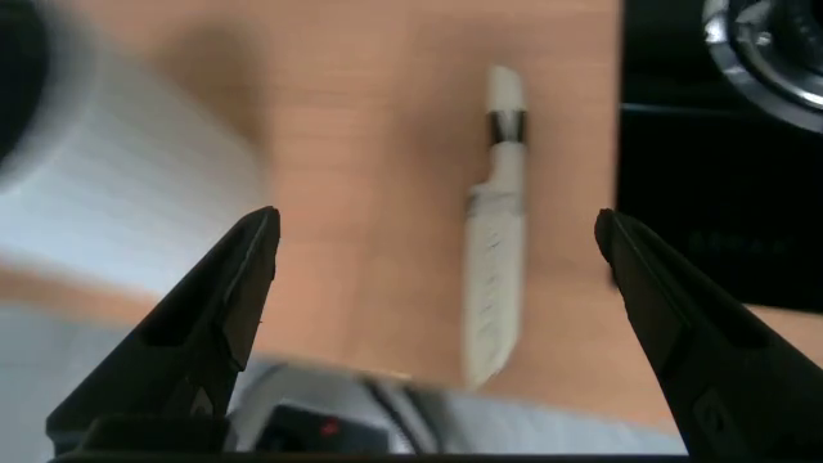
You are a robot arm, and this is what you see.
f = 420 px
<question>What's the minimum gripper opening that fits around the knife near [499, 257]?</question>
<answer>44 mm.</answer>
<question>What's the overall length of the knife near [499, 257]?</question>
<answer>262 mm.</answer>
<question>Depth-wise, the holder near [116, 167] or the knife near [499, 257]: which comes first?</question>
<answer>The holder.</answer>
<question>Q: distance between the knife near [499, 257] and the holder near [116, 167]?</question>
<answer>258 mm.</answer>
